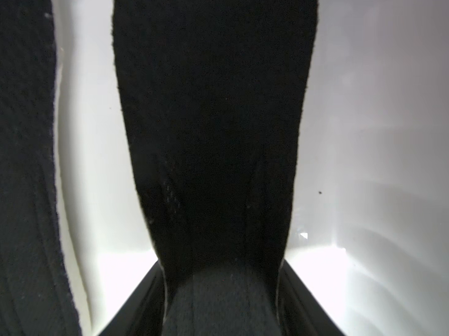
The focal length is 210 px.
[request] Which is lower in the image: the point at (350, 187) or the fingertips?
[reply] In the image, the fingertips appear lower than the point at (350, 187).
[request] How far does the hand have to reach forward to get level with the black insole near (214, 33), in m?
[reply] 0.026 metres or so.
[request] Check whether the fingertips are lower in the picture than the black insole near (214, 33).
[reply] Yes.
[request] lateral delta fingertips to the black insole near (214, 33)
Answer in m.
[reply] 0.002 metres left, more or less.
